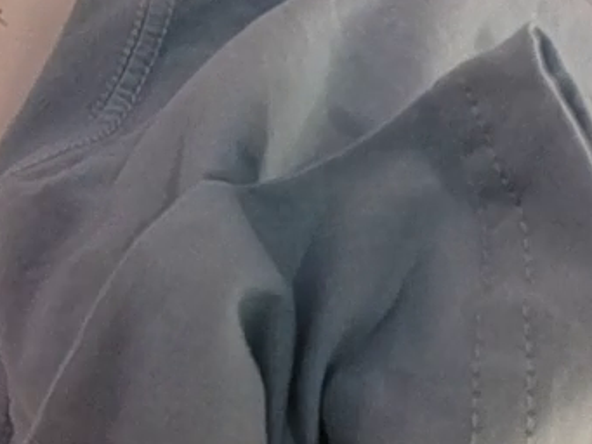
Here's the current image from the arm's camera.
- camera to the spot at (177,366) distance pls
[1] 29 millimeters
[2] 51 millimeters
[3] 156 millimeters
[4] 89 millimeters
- 4
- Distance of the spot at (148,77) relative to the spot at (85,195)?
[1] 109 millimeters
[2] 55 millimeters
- 2
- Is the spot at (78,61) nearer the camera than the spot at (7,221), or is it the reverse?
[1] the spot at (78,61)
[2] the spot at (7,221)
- 2
